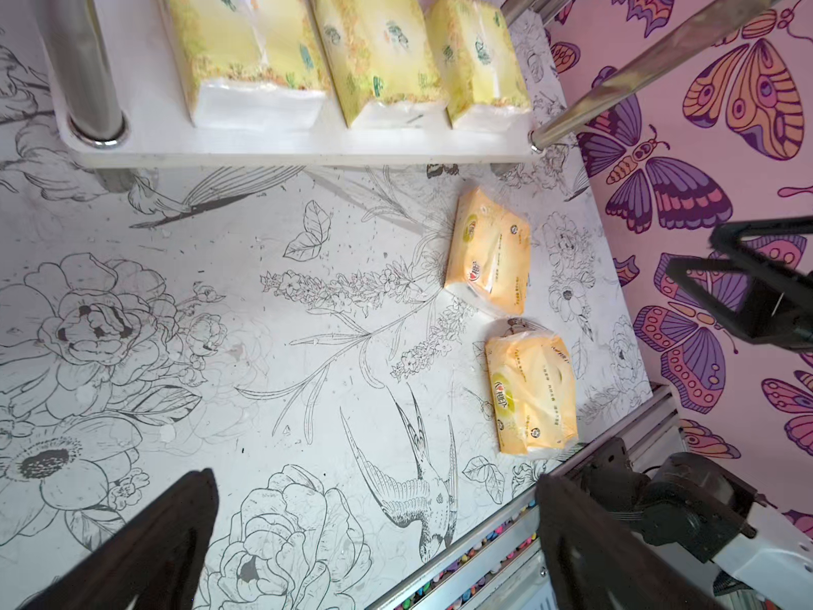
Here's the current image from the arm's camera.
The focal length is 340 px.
**Question:** Q: lateral offset of the pale yellow tissue pack at [530, 367] from the end effector's fingertips.
Options: 0.174 metres left | 0.174 metres right
**Answer:** 0.174 metres right

**Question:** what is distance of the pale yellow tissue pack at [530, 367] to the camera
Options: 0.113 metres | 0.387 metres | 0.716 metres | 0.210 metres
**Answer:** 0.387 metres

